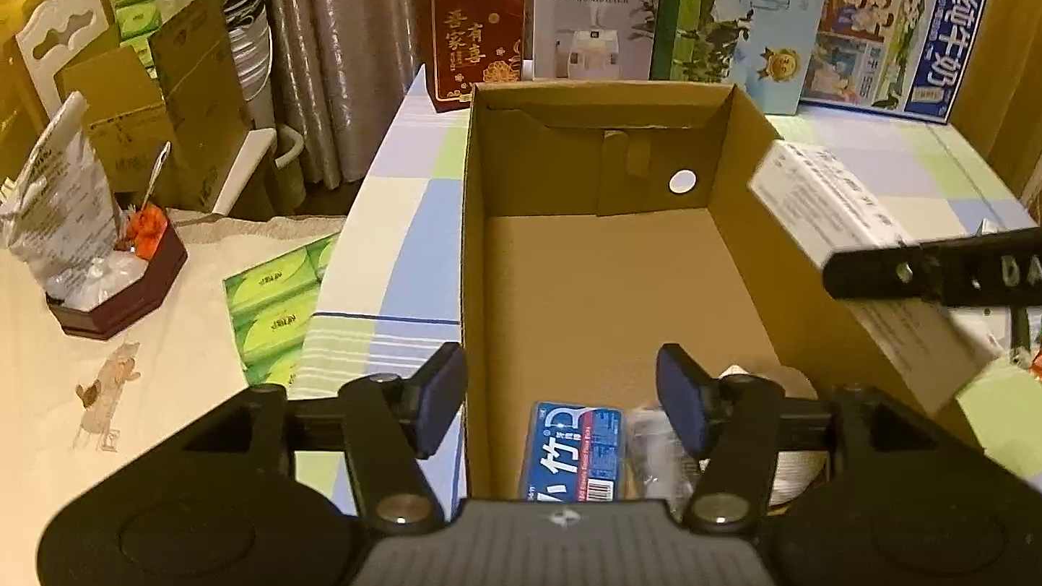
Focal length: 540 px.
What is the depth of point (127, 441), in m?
0.507
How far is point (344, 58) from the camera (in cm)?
145.7
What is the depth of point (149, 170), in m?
0.810
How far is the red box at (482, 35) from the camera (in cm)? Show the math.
Actual size ≈ 10.5 cm
Edges: (430, 38), (525, 34)
Apparent size = sqrt((525 - 430)^2 + (38 - 34)^2) = 95 px
Distance = focal length * actual size / apparent size = 540 * 10.5 / 95 = 59.7 cm
